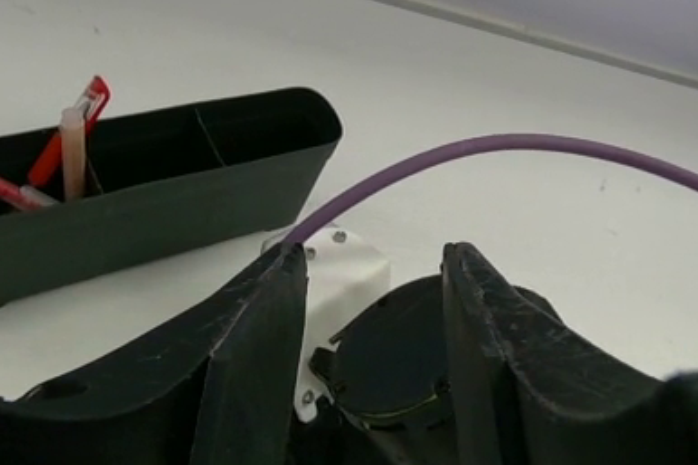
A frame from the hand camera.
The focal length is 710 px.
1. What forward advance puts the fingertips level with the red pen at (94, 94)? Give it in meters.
0.188 meters
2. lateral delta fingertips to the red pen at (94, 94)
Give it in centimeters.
left: 15.5 centimeters
